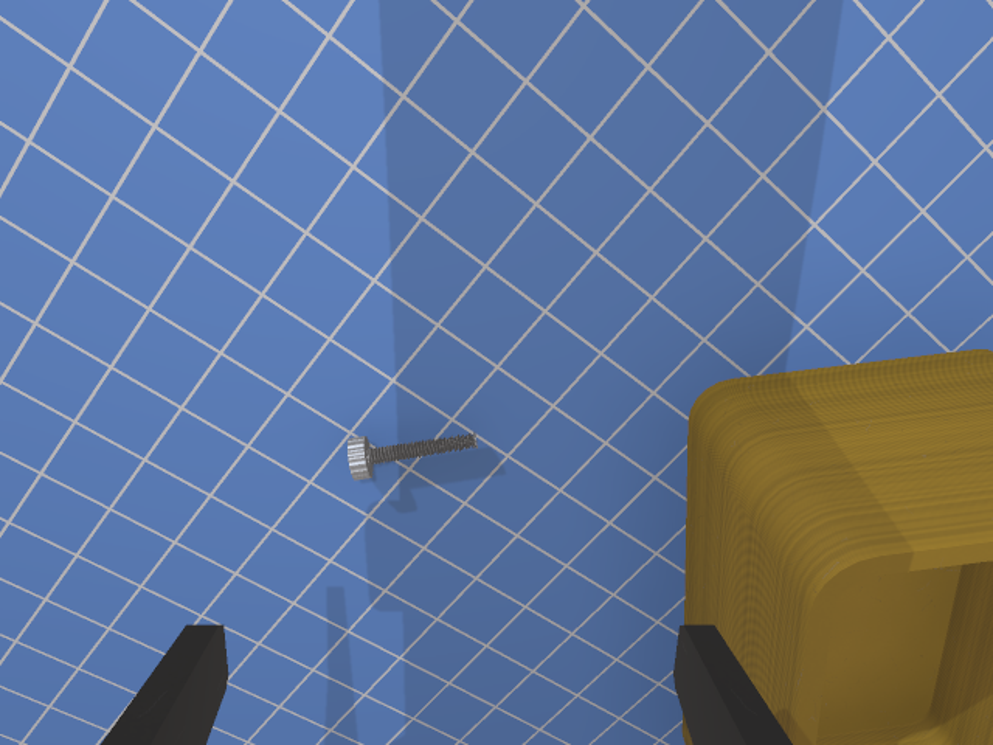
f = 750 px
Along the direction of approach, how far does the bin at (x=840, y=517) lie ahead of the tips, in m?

Approx. 0.034 metres

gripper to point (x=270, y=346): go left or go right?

Left

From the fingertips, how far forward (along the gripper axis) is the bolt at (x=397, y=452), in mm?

Approx. 91 millimetres

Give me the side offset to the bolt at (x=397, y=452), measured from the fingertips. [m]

Left: 0.017 metres

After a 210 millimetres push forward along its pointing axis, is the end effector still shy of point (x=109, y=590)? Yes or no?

No

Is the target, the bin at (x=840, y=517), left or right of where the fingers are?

Right

